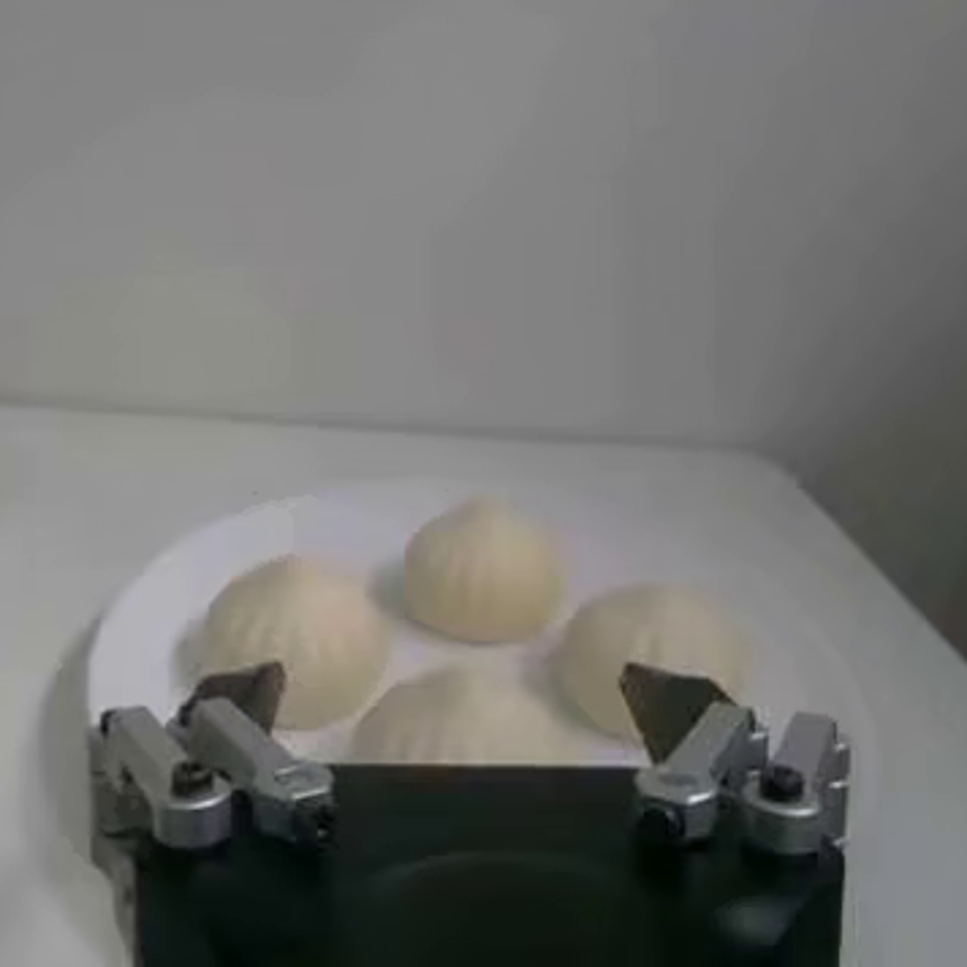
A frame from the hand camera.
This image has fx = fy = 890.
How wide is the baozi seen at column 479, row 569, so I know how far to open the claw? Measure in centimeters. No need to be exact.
about 8 centimeters
